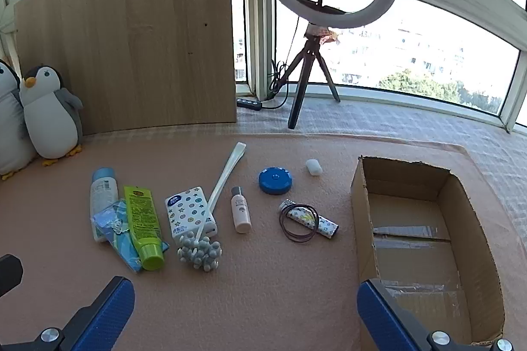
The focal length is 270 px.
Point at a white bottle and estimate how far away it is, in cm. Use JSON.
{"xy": [100, 191], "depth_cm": 36.8}
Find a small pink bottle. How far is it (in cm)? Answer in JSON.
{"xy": [241, 212], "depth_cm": 34.1}
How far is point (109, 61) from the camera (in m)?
0.451
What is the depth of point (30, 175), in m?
0.460
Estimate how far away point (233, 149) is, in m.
0.468
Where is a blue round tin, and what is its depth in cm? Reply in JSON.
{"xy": [277, 180], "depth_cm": 38.7}
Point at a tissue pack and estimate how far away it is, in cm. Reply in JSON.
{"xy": [189, 214], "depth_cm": 32.5}
